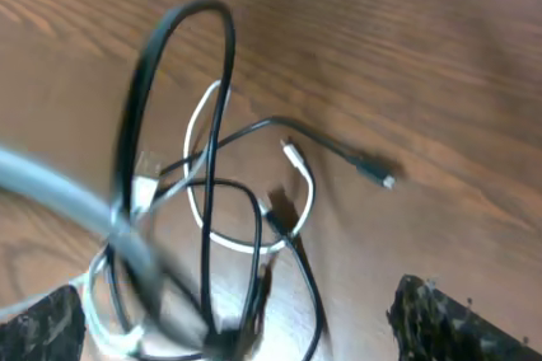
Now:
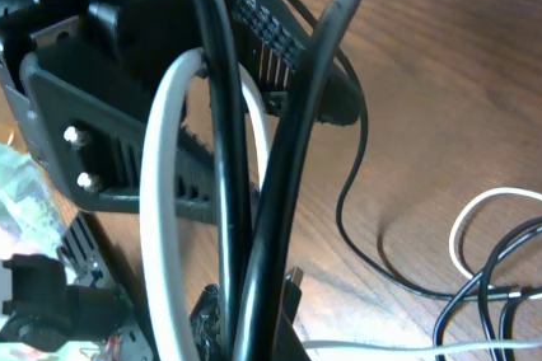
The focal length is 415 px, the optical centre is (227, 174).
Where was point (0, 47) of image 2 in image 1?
moved
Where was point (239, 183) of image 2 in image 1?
moved
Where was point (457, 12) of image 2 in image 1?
[217, 20]
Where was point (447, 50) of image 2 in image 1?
[212, 61]
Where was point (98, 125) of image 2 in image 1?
moved
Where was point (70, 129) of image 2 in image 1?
moved
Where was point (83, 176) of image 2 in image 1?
moved
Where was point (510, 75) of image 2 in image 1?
[269, 87]
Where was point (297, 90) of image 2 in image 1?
moved
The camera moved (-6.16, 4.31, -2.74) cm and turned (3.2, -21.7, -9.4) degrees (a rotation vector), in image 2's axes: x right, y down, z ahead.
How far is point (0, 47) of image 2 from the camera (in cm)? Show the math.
In image 1: it moved, so can't triangulate
Depth ≈ 12.7 cm
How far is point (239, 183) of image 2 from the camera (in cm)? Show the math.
In image 1: it moved, so can't triangulate
Depth ≈ 9.0 cm
